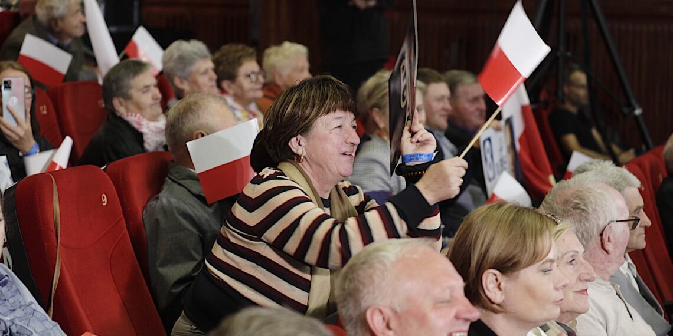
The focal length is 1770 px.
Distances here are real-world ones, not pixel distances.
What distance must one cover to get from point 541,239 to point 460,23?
10.0 meters

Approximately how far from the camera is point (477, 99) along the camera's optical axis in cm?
935

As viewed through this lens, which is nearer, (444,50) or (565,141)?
(565,141)

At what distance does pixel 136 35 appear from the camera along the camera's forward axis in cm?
923

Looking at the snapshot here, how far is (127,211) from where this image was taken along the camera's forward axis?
16.6 ft

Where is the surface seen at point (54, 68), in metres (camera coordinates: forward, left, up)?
(8.56, 1.37, 0.49)

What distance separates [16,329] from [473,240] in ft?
3.16

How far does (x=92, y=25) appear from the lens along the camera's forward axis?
8336 mm

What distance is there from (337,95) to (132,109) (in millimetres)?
3429

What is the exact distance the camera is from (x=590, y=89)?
1052cm

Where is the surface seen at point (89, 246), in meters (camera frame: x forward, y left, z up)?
(4.53, 0.63, -0.20)

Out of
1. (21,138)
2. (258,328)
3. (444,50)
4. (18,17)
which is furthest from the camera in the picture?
(444,50)

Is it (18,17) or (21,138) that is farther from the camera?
(18,17)

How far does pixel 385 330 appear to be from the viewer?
2861 millimetres

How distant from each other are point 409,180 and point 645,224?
81.2 inches

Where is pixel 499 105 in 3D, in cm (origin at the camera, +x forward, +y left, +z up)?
(457, -42, 16)

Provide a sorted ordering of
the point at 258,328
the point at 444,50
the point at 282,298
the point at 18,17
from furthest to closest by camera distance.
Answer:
the point at 444,50
the point at 18,17
the point at 282,298
the point at 258,328

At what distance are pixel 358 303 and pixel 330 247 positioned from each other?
0.66 metres

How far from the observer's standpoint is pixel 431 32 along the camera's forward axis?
13.6 metres

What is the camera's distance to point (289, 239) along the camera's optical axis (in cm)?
364

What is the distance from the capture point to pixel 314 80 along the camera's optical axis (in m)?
4.04

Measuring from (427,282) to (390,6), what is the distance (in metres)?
7.22
